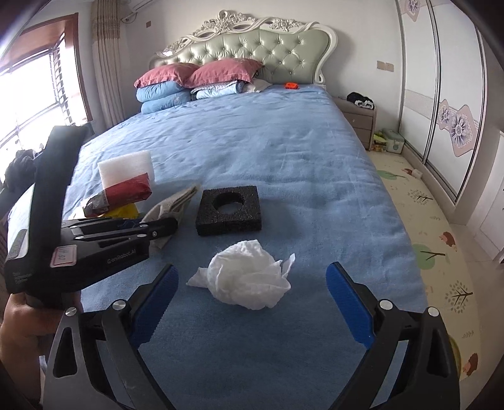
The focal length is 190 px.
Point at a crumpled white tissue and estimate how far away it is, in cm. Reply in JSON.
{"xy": [249, 278], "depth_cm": 11.8}
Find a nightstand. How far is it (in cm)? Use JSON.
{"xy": [359, 118], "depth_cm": 131.8}
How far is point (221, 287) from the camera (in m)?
0.113
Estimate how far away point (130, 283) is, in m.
0.155
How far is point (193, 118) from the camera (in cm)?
72.9
